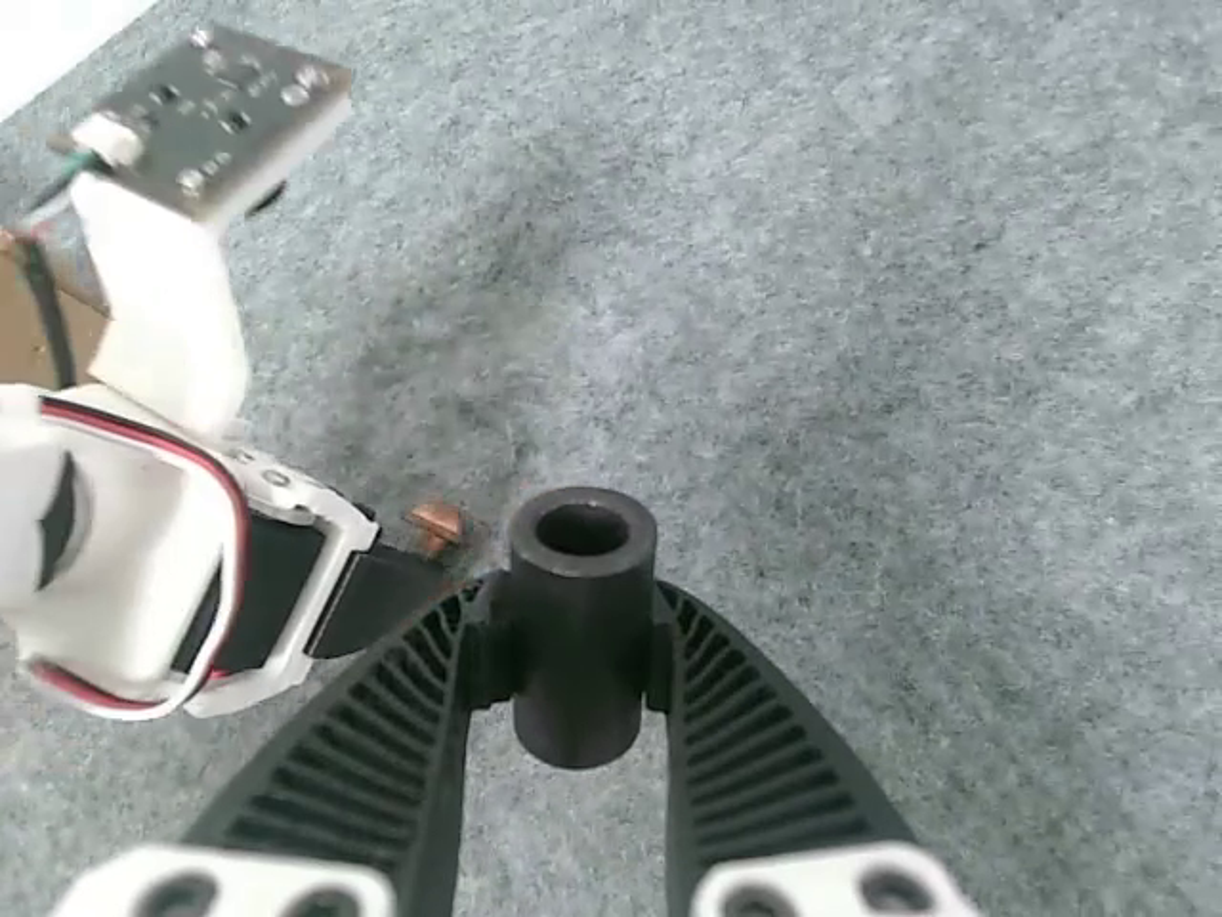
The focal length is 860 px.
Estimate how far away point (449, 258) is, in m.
0.30
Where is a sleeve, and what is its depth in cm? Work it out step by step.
Location: (577, 614)
Edges: (487, 624), (653, 631)
Size in the image = sqrt((653 - 487)^2 + (631 - 624)^2) = 166 px
Physical size: about 2.2 cm
Distance = focal length * physical size / size in the image = 860 * 2.2 / 166 = 11.4 cm
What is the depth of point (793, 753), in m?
0.09
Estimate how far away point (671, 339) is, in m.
0.26
